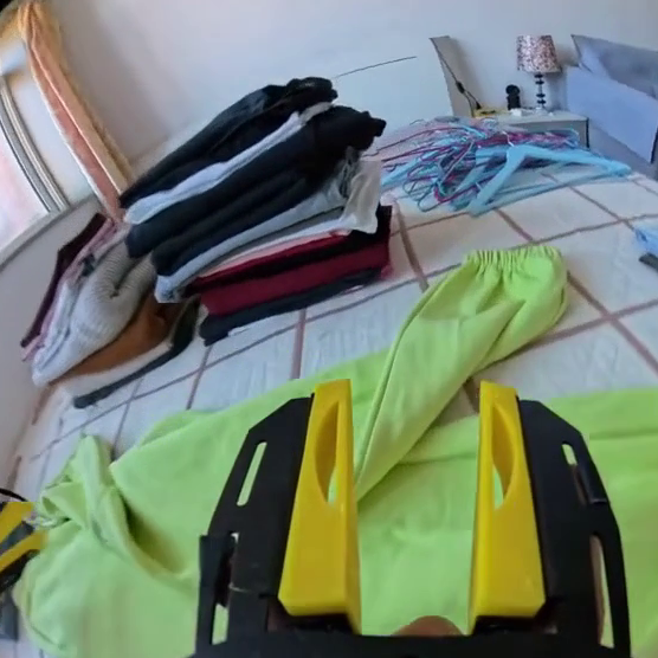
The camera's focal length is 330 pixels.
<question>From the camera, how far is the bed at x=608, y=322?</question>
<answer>30.8 centimetres</answer>
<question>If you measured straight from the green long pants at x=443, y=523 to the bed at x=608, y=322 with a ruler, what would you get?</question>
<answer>31.8 centimetres</answer>
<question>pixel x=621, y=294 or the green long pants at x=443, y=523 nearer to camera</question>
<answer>the green long pants at x=443, y=523</answer>
